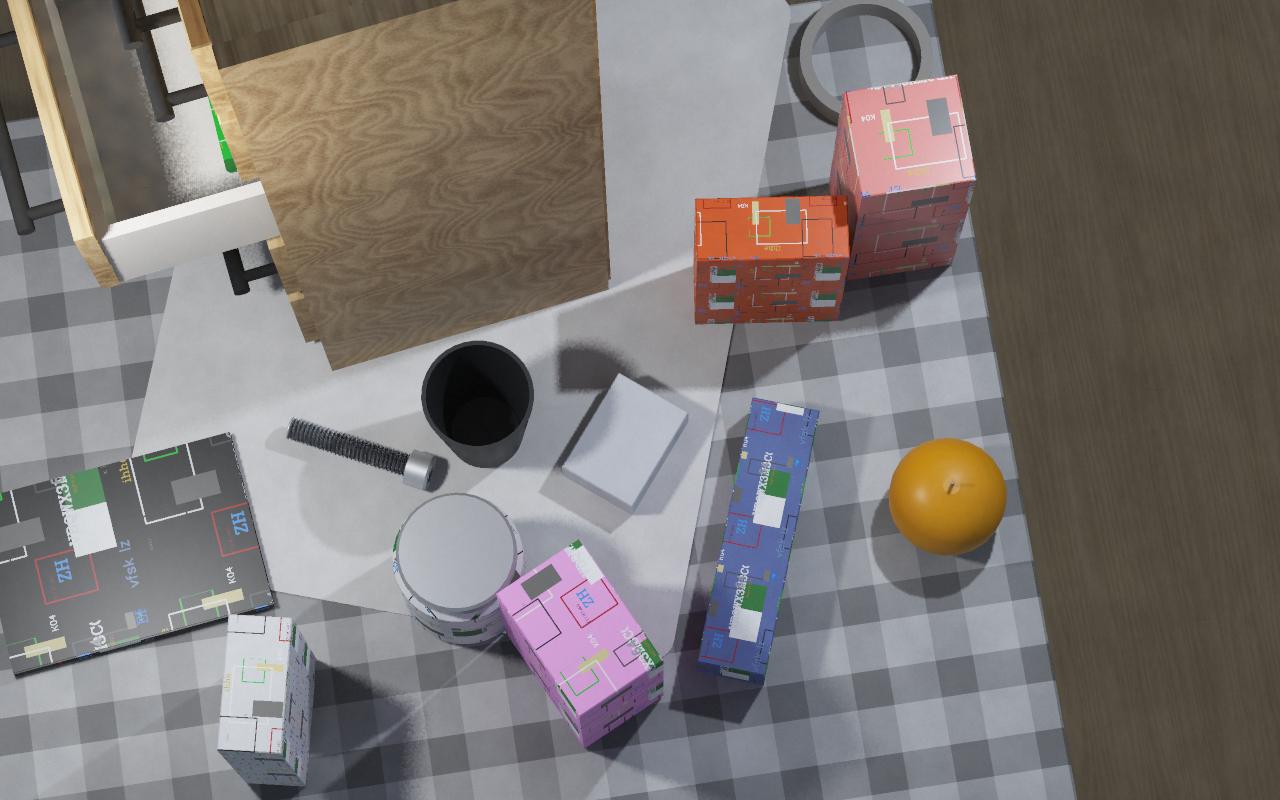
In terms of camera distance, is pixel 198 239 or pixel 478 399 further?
pixel 478 399

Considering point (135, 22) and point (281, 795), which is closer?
point (135, 22)

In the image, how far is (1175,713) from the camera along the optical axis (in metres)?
3.286

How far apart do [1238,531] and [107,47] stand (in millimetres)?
1429

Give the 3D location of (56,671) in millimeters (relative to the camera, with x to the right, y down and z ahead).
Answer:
(-393, 183, 2439)

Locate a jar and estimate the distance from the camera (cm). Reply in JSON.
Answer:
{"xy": [457, 566], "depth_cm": 233.4}

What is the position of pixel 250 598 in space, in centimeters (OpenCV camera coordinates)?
(-26.2, 13.4, 243.7)

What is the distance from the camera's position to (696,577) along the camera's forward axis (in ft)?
8.040

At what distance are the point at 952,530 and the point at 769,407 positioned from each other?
0.150 m

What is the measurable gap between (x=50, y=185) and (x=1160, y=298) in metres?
1.241

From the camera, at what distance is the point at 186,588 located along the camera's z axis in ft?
8.001

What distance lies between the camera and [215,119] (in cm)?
224.0

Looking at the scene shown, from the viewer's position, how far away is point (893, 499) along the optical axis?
2.412 metres

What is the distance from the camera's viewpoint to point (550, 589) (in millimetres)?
2296

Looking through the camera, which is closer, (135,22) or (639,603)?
(135,22)

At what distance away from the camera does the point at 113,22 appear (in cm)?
225.5

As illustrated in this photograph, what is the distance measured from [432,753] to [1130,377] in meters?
1.136

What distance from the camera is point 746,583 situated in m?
2.407
